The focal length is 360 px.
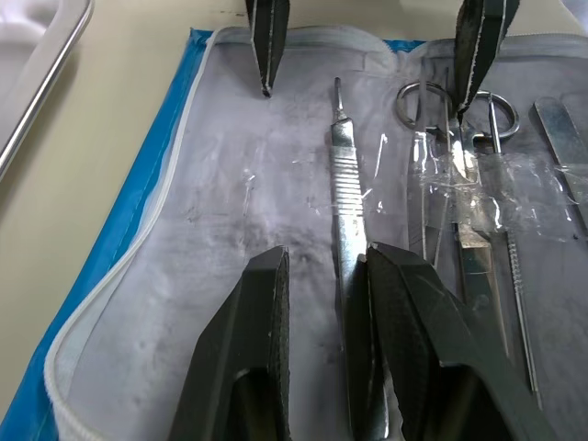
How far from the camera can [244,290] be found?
7.3 centimetres

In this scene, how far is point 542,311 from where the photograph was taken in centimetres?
9.8

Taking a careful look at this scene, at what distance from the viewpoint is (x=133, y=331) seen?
9.5 centimetres

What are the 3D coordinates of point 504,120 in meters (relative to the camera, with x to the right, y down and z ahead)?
(0.078, -0.037, 0.132)

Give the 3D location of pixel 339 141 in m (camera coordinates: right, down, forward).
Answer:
(0.016, -0.028, 0.130)

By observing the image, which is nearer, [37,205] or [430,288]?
[430,288]

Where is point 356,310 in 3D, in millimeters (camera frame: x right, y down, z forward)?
(16, 24, 97)

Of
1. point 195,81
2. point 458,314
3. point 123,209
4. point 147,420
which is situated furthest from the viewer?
point 195,81

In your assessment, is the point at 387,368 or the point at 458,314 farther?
the point at 387,368

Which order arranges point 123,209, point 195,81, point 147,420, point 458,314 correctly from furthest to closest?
point 195,81, point 123,209, point 147,420, point 458,314

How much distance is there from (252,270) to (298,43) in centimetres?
12.1

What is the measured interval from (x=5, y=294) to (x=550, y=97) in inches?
7.98

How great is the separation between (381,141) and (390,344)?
0.253ft

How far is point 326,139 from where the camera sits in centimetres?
13.2

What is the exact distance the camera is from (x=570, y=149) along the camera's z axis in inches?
4.91

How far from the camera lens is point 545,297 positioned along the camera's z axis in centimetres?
10.0

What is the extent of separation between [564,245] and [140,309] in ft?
0.410

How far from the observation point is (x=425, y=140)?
0.128 m

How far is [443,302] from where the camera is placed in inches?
2.58

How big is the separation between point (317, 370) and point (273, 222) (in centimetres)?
4.6

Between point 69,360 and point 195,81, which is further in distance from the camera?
point 195,81

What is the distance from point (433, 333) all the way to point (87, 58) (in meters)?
0.190

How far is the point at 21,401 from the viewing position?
0.081m
